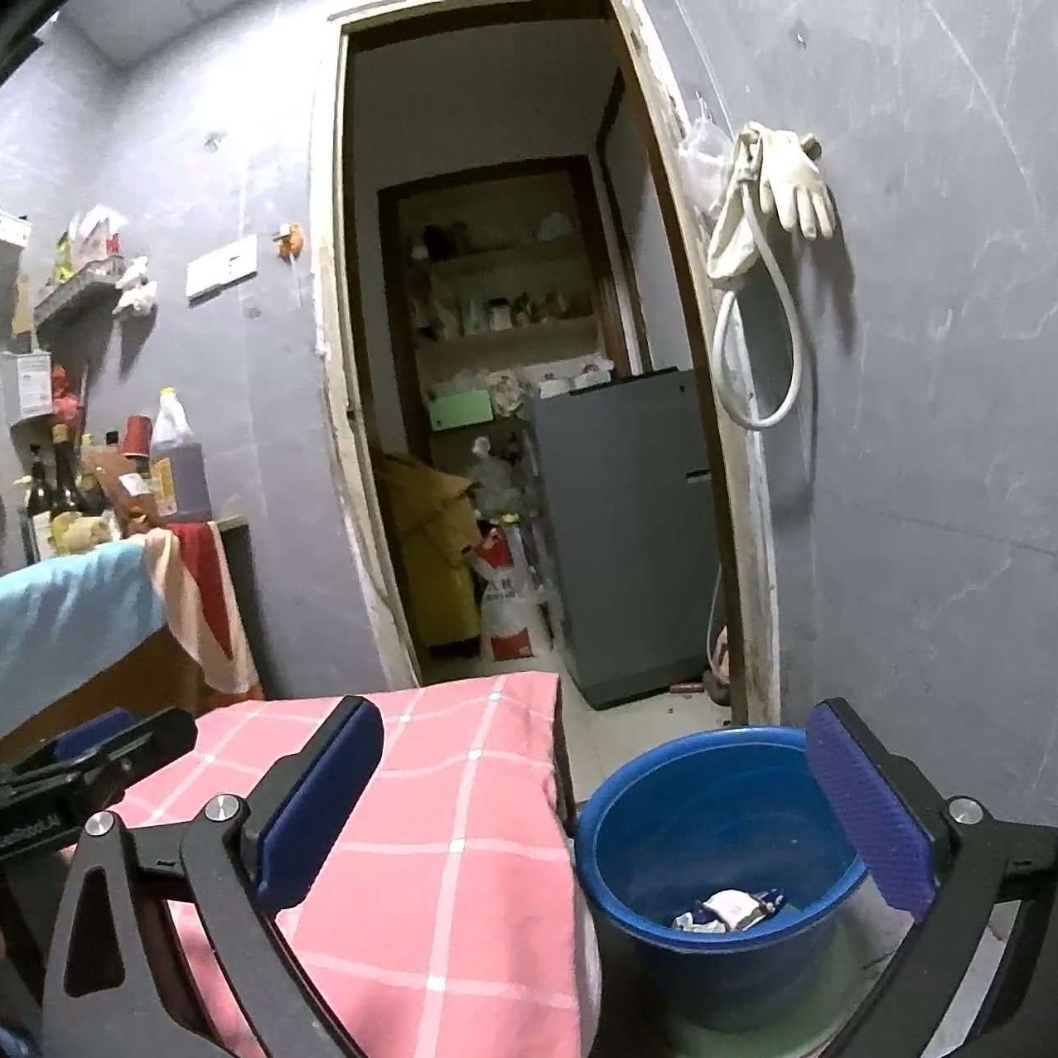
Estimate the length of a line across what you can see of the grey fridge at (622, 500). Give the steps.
True size ≈ 83.8 cm
Edge pixels: (609, 384), (645, 695)
Size in pixels = √((645 - 609)² + (695 - 384)²) = 313 px
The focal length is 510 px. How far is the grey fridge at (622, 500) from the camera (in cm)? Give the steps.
Depth = focal length × true size / size in pixels = 510 × 83.8 / 313 = 136.5 cm
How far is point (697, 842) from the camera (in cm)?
51.2
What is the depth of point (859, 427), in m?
0.71
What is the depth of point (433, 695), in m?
0.54
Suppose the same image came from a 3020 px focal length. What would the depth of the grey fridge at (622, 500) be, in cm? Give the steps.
Depth = focal length × true size / size in pixels = 3020 × 83.8 / 313 = 808.5 cm
